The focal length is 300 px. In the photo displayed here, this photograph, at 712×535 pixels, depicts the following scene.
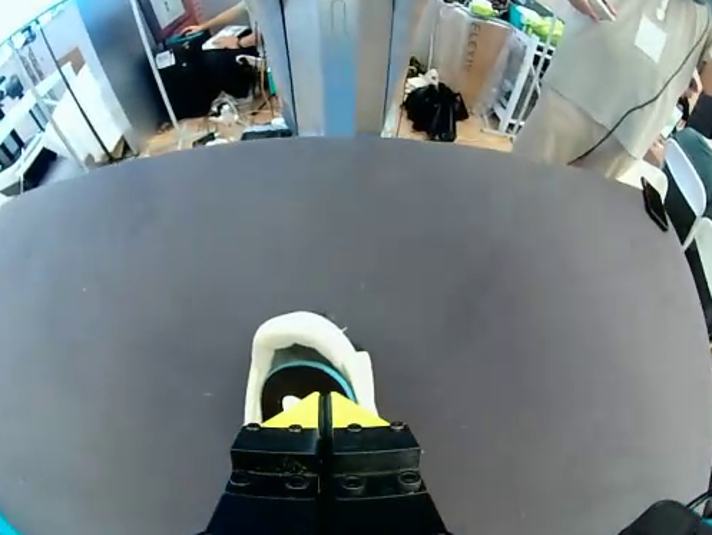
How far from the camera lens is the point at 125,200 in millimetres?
338

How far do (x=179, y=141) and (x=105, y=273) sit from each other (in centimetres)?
169.0

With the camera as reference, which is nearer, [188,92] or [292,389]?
[292,389]

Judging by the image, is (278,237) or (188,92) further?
(188,92)

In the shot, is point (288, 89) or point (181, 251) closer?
point (181, 251)

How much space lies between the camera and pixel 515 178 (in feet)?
1.266

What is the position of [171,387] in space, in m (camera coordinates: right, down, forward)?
(-0.169, 0.112, 0.227)

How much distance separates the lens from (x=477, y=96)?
1684mm

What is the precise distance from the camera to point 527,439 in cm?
21.9

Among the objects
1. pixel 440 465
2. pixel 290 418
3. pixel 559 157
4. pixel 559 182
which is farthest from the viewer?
pixel 559 157

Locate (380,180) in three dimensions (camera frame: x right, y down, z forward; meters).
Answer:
(0.031, -0.107, 0.362)

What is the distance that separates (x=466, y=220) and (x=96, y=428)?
18.67 inches

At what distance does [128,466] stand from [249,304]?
21.4 cm

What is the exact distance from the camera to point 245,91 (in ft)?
5.339

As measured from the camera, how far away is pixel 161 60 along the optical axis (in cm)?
124.3

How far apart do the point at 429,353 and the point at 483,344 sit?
5.7cm

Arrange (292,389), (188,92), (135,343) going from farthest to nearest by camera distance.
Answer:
(188,92), (135,343), (292,389)

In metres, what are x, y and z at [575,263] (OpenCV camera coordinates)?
(0.288, -0.008, 0.320)

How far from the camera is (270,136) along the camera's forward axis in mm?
995

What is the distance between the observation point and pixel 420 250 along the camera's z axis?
1.029 feet

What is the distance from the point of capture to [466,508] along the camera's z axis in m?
0.189

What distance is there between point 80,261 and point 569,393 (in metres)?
0.617

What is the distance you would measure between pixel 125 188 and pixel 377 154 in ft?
1.241
